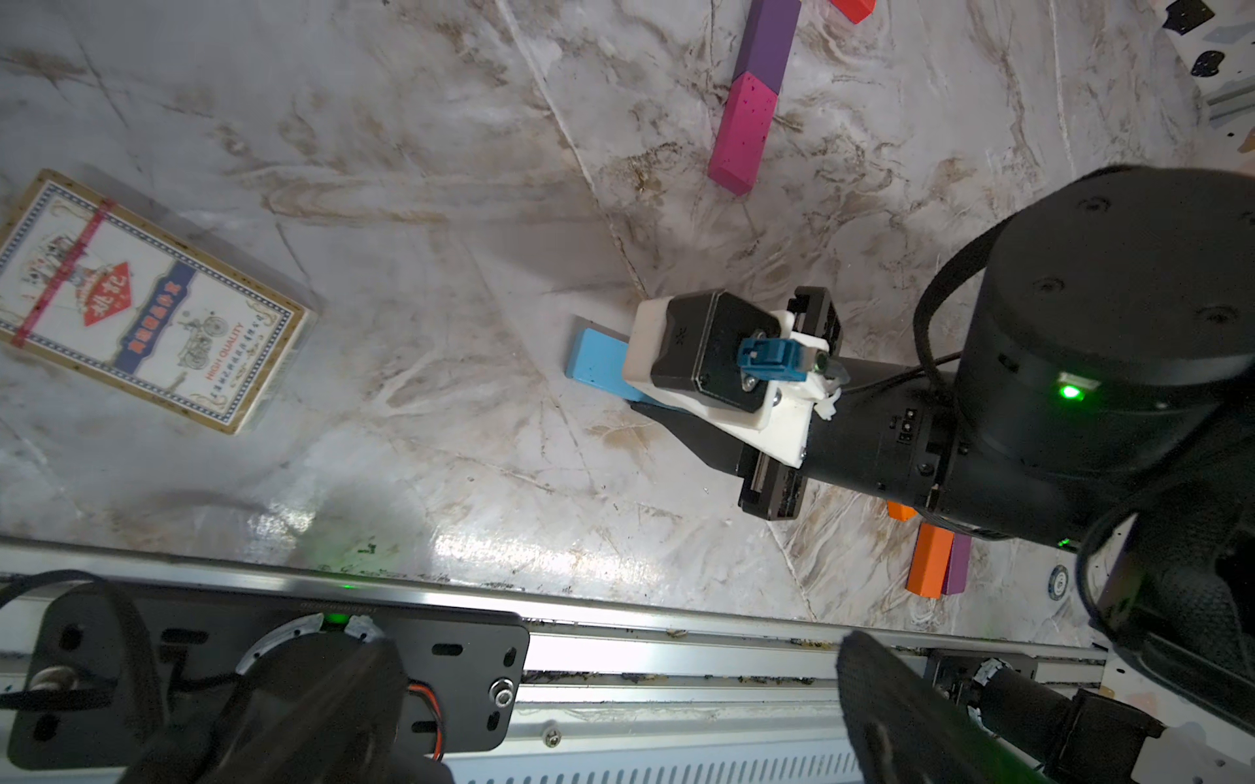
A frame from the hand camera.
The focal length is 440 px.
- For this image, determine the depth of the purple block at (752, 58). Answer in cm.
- 27.7 cm or so.
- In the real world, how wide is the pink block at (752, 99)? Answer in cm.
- About 3.2 cm.
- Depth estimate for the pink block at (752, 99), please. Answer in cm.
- About 27.9 cm.
